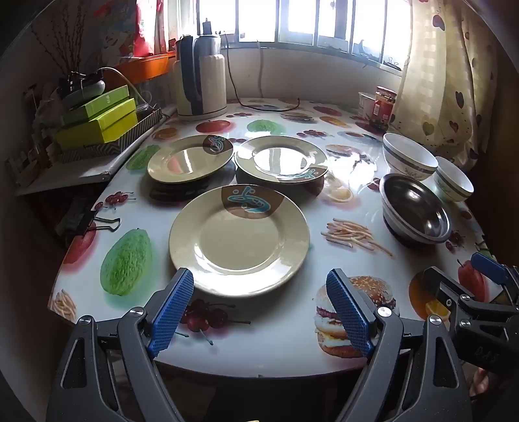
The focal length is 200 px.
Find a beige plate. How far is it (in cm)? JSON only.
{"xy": [242, 239], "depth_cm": 21.1}
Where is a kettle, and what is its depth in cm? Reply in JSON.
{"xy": [200, 55], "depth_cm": 34.8}
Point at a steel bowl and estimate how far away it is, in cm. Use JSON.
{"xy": [417, 217], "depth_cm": 23.2}
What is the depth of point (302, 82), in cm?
60.3
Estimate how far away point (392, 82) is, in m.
0.536
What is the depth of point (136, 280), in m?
0.176
